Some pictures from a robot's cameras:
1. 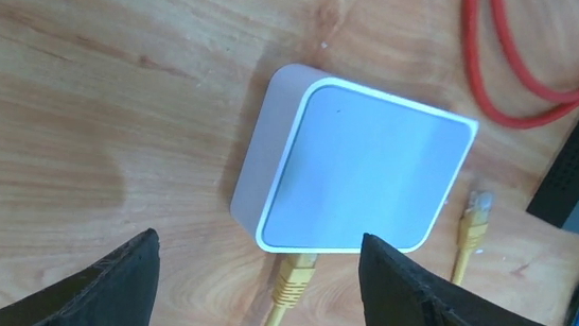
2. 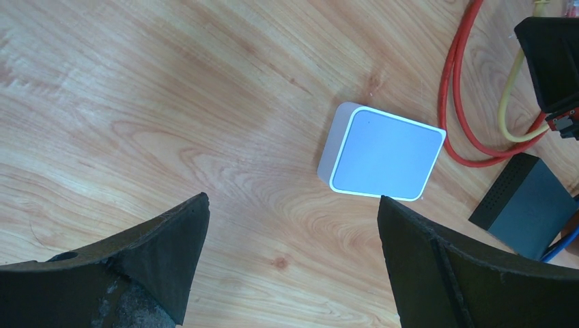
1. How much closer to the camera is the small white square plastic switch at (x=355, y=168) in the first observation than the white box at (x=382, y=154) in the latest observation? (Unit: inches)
2.3 in
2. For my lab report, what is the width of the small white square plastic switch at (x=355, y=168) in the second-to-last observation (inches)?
roughly 2.7 in
